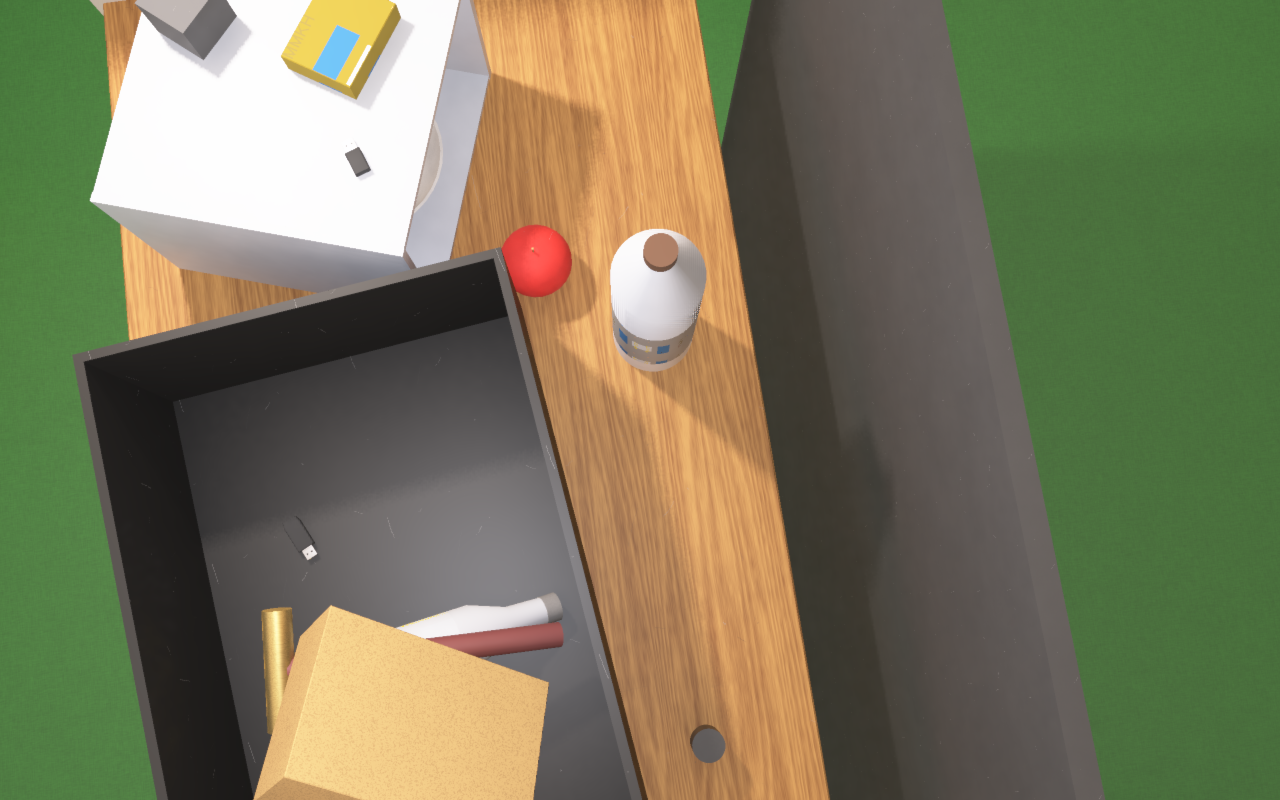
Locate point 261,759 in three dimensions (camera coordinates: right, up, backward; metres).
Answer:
(-0.391, -0.372, -1.236)

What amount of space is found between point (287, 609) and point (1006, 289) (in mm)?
1581

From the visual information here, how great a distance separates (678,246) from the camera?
1.05m

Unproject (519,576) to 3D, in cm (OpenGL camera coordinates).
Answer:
(-12.8, -18.8, -127.1)

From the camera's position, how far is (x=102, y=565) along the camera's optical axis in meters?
2.13

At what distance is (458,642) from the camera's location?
1143mm

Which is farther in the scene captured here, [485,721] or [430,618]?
[430,618]

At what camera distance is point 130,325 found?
1315 millimetres

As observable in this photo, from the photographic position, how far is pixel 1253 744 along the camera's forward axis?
2104 mm

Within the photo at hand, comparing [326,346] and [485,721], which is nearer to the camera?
[485,721]

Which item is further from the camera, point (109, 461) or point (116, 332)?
point (116, 332)

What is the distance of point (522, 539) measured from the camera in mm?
1277

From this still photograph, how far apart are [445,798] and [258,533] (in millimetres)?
426

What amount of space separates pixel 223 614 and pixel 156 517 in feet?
0.50

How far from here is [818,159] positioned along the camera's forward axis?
4.462ft

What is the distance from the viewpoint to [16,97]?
228.2 centimetres

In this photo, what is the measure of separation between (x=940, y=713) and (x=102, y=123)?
191.1cm
